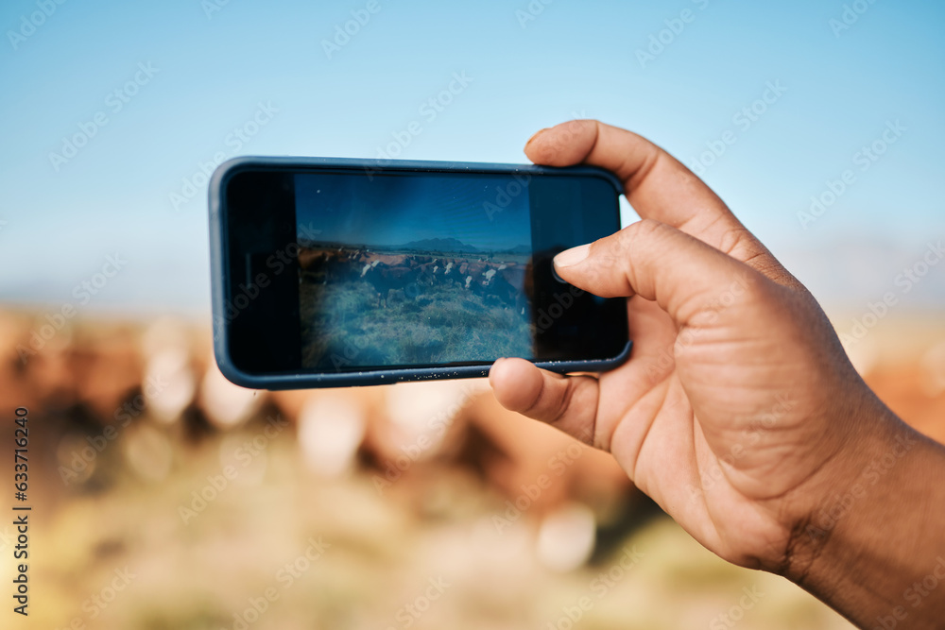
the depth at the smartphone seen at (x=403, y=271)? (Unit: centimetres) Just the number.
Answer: 20.0
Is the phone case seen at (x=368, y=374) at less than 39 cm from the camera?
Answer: Yes.
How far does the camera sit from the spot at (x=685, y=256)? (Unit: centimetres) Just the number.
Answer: 17.4
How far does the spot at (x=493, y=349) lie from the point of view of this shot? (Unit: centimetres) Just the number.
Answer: 20.9
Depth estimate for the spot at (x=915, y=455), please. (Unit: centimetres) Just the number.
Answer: 18.4
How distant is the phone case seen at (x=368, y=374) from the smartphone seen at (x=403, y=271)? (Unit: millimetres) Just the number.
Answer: 37
